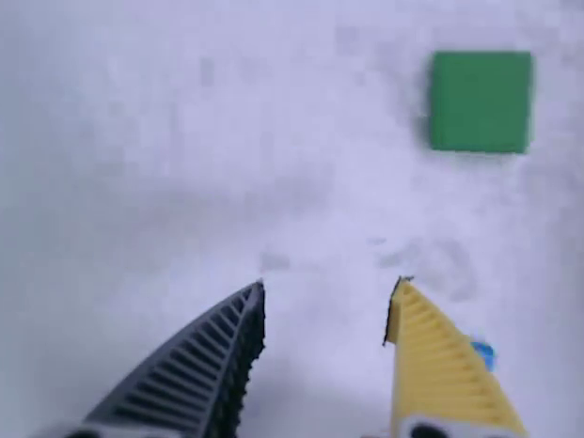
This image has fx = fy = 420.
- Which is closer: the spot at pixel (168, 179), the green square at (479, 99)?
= green square at (479, 99)
